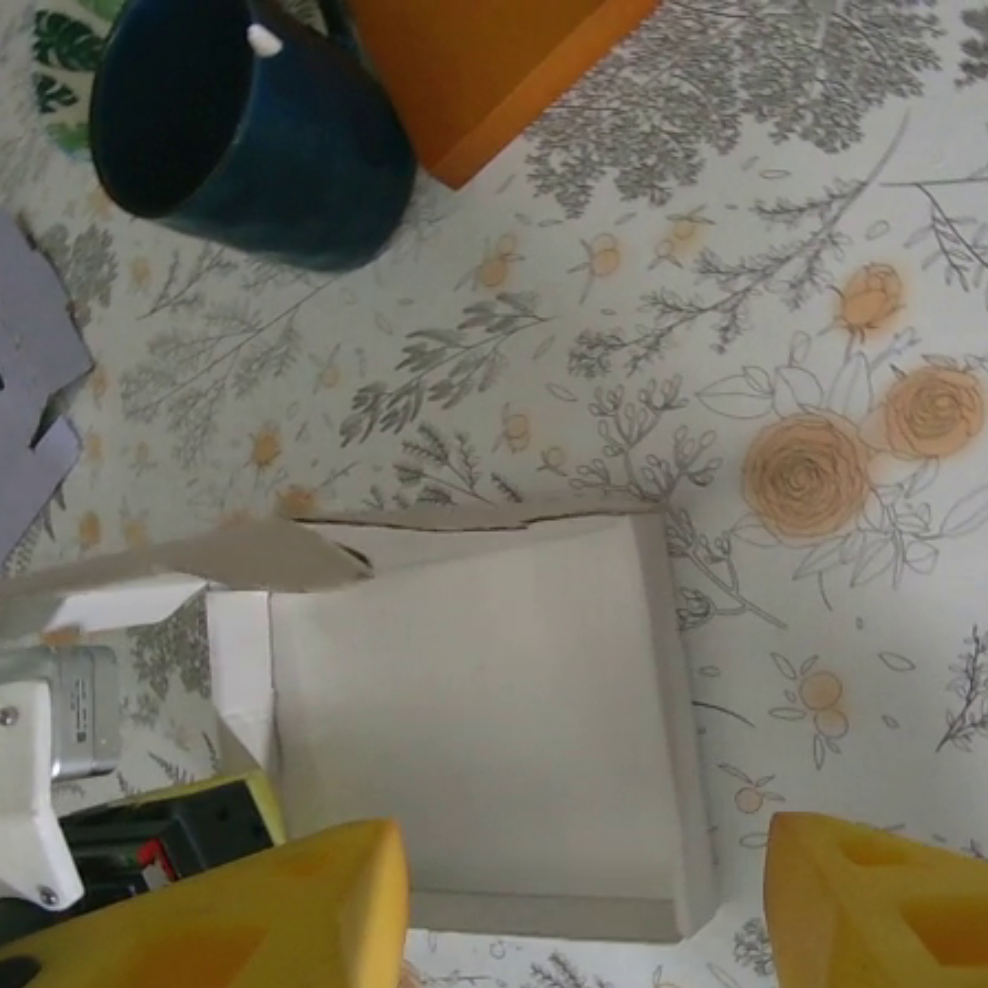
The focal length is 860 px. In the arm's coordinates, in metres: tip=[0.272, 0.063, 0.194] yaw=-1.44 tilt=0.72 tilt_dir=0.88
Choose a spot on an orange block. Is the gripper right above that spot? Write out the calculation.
Orange block: at (468, 67)
Spot straight below the gripper: (901, 684)
Error right in the image: about -0.136 m
Error up in the image: about 0.220 m
Image right, in the arm's axes = (cos(yaw), sin(yaw)) = (cos(-1.44), sin(-1.44)) = (0.130, -0.991)
Image up, in the arm's axes = (-sin(yaw), cos(yaw)) = (0.991, 0.130)
Move = error right * image right + error up * image up = -0.136 * (0.130, -0.991) + 0.220 * (0.991, 0.130) = (0.200, 0.163) m
Target = tip + move = (0.272, 0.063) + (0.200, 0.163) = (0.472, 0.226) m
Distance to move = sqrt(0.200^2 + 0.163^2) = 0.258 m
Lined up (within 0.02 m)? 0.258 >= 0.02, so no
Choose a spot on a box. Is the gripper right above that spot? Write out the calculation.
Box: at (459, 673)
Spot straight below the gripper: (901, 684)
Error right in the image: about -0.159 m
Error up in the image: about -0.001 m
Image right, in the arm's axes = (cos(yaw), sin(yaw)) = (cos(-1.44), sin(-1.44)) = (0.130, -0.991)
Image up, in the arm's axes = (-sin(yaw), cos(yaw)) = (0.991, 0.130)
Move = error right * image right + error up * image up = -0.159 * (0.130, -0.991) + (-0.001) * (0.991, 0.130) = (-0.022, 0.157) m
Target = tip + move = (0.272, 0.063) + (-0.022, 0.157) = (0.250, 0.220) m
Distance to move = sqrt((-0.022)^2 + 0.157^2) = 0.159 m
Lined up (within 0.02 m)? 0.159 >= 0.02, so no
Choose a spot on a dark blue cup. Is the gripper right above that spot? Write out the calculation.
Dark blue cup: at (276, 155)
Spot straight below the gripper: (901, 684)
Error right in the image: about -0.177 m
Error up in the image: about 0.176 m
Image right, in the arm's axes = (cos(yaw), sin(yaw)) = (cos(-1.44), sin(-1.44)) = (0.130, -0.991)
Image up, in the arm's axes = (-sin(yaw), cos(yaw)) = (0.991, 0.130)
Move = error right * image right + error up * image up = -0.177 * (0.130, -0.991) + 0.176 * (0.991, 0.130) = (0.151, 0.198) m
Target = tip + move = (0.272, 0.063) + (0.151, 0.198) = (0.423, 0.261) m
Distance to move = sqrt(0.151^2 + 0.198^2) = 0.249 m
Lined up (within 0.02 m)? 0.249 >= 0.02, so no
